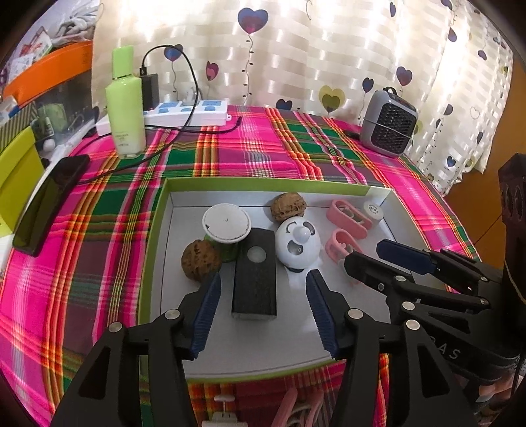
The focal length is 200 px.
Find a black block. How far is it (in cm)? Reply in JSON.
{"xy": [255, 273], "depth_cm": 12.7}
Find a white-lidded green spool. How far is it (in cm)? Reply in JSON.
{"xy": [226, 227], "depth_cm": 13.3}
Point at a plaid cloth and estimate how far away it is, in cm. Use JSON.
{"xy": [250, 154], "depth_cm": 25.1}
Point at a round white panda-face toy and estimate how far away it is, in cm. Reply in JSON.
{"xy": [298, 245], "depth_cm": 15.1}
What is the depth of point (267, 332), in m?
0.123
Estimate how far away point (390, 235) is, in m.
0.199
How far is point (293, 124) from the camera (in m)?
0.356
